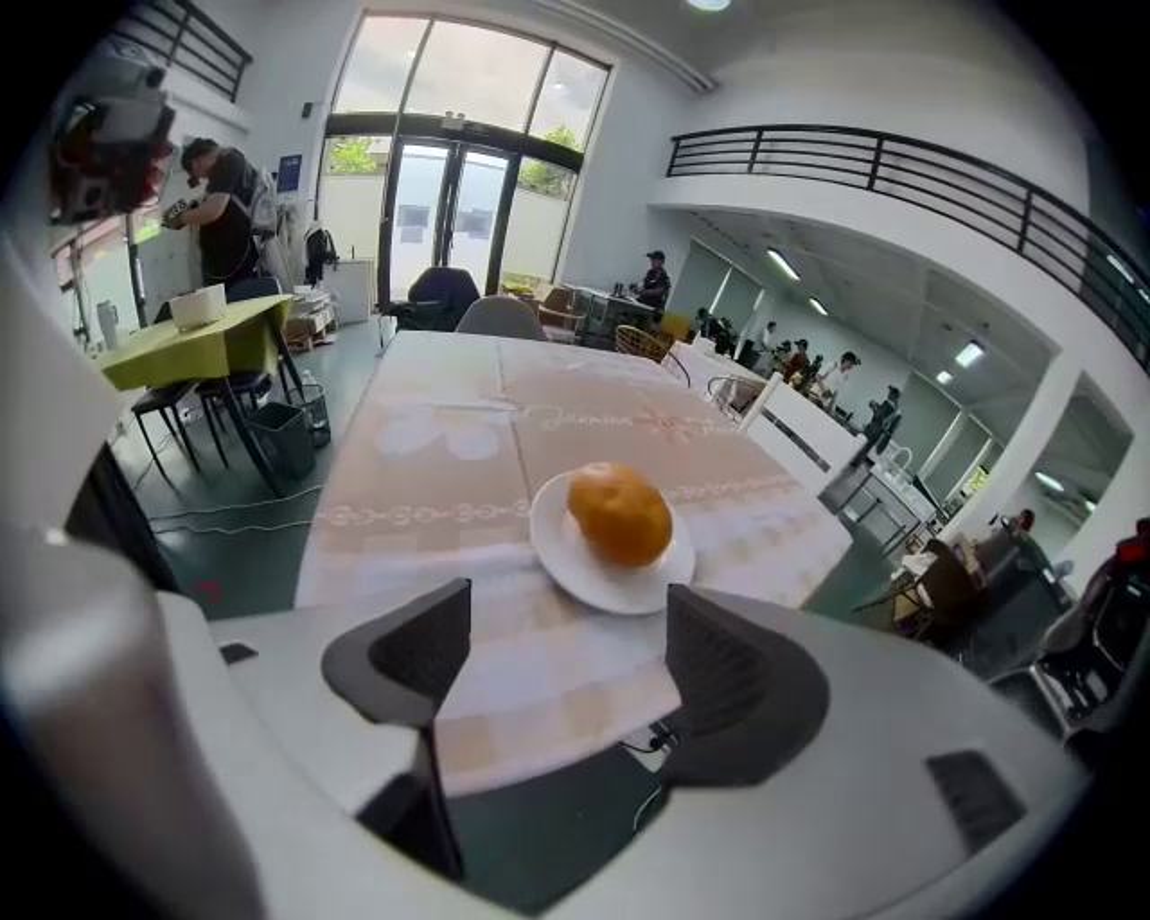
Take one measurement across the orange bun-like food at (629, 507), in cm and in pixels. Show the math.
Actual span: about 6.4 cm
Edge pixels: (585, 535), (656, 491)
Apparent span = sqrt((656 - 585)^2 + (535 - 491)^2) = 84 px
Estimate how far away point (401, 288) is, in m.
3.079
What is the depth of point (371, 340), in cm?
237.5
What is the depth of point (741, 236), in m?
3.369
